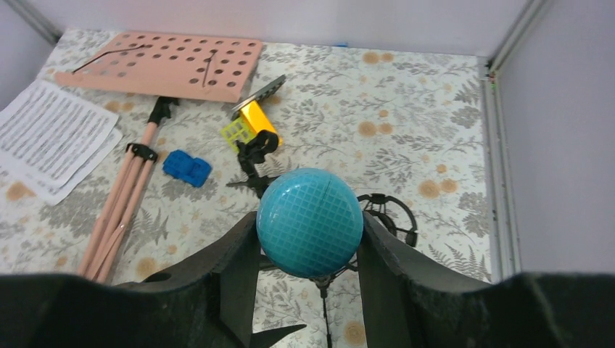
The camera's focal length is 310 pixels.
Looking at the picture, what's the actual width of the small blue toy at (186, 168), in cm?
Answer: 5 cm
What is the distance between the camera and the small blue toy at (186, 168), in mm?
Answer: 638 mm
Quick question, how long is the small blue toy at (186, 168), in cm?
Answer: 9 cm
